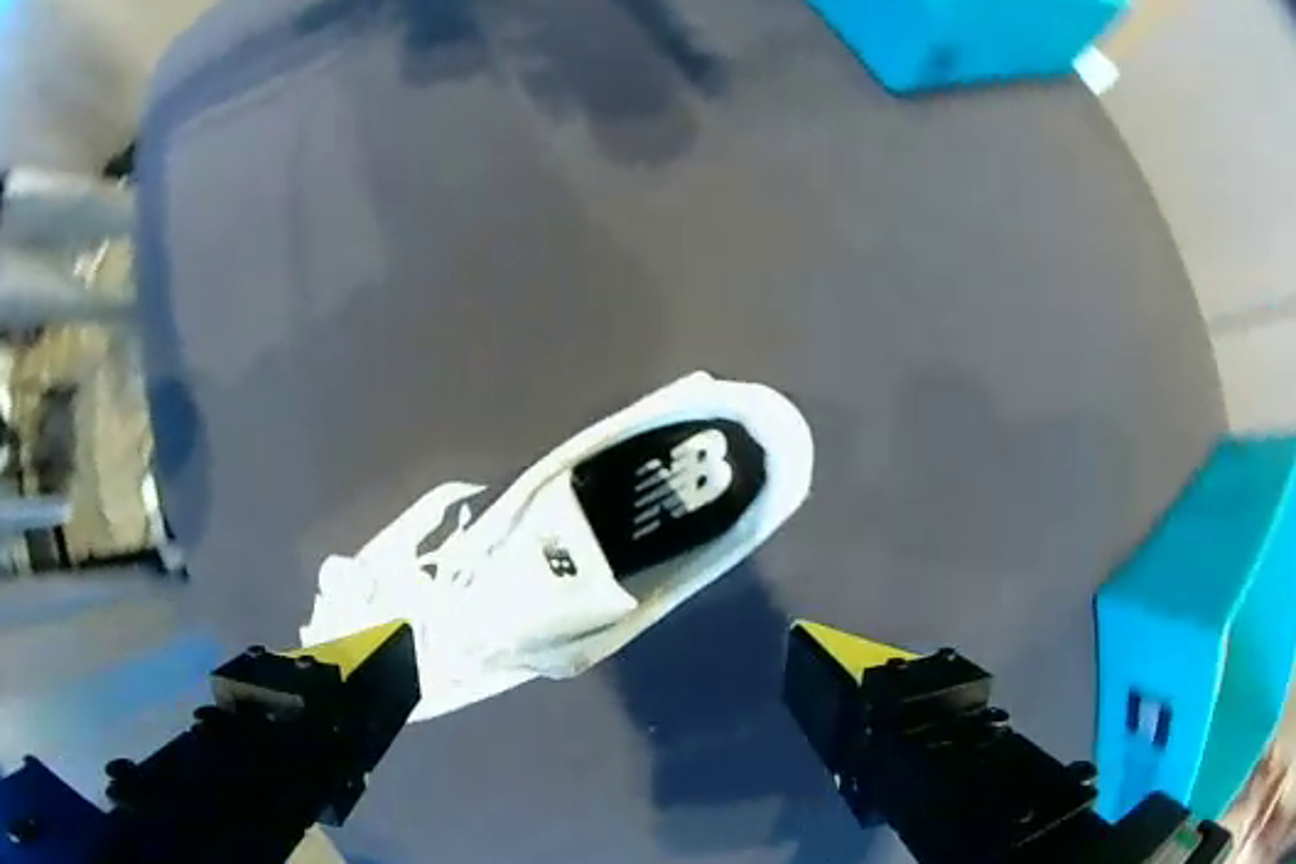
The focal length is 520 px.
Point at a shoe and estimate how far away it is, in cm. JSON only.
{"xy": [524, 580], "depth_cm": 18.3}
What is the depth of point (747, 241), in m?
0.279
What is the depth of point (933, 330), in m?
0.269
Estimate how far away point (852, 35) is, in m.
0.264
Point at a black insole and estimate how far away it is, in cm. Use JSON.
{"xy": [659, 494], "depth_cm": 23.8}
